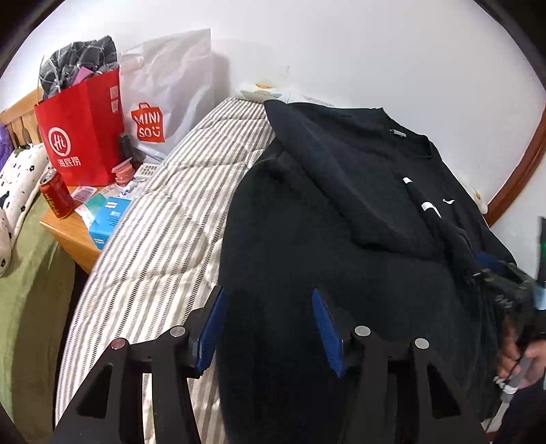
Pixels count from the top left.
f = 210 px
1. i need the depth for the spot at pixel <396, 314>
From the viewpoint of this photo, the spot at pixel <396, 314> is 148 millimeters away.
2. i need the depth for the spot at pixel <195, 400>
From the viewpoint of this photo, the spot at pixel <195, 400> is 99 millimeters away.
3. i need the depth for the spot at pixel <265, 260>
From the viewpoint of this photo, the spot at pixel <265, 260> is 152 millimeters away.
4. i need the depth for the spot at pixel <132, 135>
From the viewpoint of this photo, the spot at pixel <132, 135> is 364 millimeters away.
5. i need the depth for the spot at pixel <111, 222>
From the viewpoint of this photo, the spot at pixel <111, 222> is 269 millimeters away.
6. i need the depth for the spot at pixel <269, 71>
From the viewpoint of this photo, the spot at pixel <269, 71> is 355 millimeters away.
